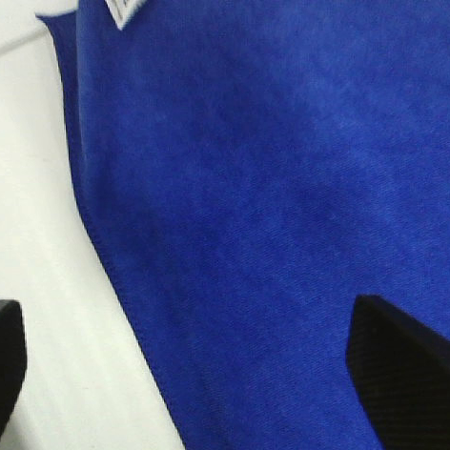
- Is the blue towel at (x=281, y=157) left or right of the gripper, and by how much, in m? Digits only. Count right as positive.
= +0.058
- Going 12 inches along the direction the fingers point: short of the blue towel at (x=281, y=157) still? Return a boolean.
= False
